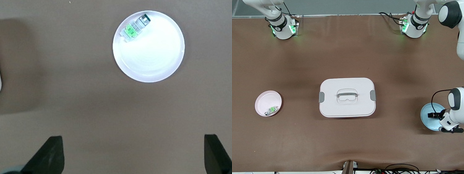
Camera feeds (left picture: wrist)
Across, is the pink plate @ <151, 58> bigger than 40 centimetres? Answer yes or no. No
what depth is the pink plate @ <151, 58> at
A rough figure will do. 63 centimetres
